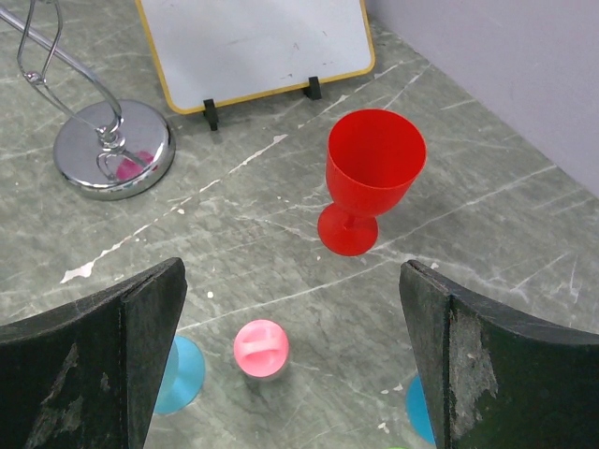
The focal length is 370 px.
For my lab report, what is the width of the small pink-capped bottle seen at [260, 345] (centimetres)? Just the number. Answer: 4.1
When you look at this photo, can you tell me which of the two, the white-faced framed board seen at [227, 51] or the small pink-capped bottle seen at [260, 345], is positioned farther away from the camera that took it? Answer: white-faced framed board
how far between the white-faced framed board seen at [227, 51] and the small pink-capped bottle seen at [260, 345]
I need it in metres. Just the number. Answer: 0.387
